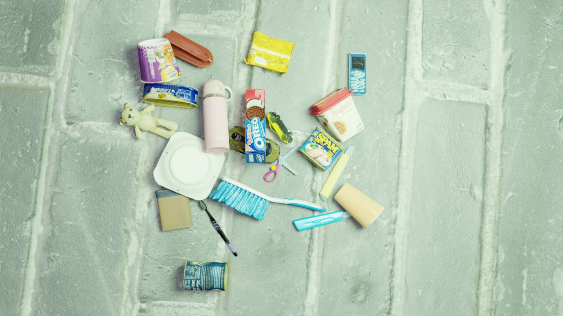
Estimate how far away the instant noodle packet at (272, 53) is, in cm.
115.0
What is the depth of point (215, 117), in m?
1.075
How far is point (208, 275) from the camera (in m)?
1.038
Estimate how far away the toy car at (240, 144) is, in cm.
112.1
